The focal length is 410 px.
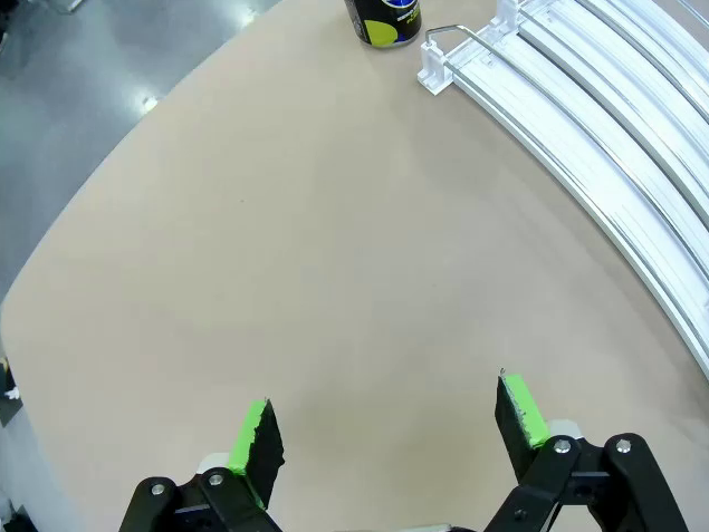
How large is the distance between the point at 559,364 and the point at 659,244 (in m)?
0.103

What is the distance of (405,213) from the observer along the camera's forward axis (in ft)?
0.817

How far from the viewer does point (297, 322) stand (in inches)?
9.97

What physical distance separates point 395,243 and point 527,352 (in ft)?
0.344

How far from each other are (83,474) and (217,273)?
9.52 inches

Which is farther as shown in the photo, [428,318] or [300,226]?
[300,226]

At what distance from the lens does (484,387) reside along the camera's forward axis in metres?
0.225

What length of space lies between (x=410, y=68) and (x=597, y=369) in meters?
0.237

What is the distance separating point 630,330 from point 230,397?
0.871 feet

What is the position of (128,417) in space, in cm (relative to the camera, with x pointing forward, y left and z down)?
(27.1, 17.9, 12.0)

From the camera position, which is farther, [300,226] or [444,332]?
[300,226]

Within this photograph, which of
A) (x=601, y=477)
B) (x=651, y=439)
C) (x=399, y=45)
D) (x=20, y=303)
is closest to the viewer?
(x=601, y=477)

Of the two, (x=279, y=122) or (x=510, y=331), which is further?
(x=279, y=122)

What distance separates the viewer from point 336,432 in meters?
0.239

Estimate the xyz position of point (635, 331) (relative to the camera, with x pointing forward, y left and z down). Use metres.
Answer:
(0.209, -0.177, 0.041)

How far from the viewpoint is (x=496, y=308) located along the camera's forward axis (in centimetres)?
23.0

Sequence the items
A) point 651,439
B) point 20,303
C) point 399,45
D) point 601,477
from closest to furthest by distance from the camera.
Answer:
point 601,477
point 651,439
point 399,45
point 20,303

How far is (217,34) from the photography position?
137.6cm

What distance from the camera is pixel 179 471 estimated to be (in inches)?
10.09

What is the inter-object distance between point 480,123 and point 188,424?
292mm

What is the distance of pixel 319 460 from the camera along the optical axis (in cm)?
23.8

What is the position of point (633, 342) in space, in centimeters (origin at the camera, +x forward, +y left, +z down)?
(20.9, -17.6, 4.8)

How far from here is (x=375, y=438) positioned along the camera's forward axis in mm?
233
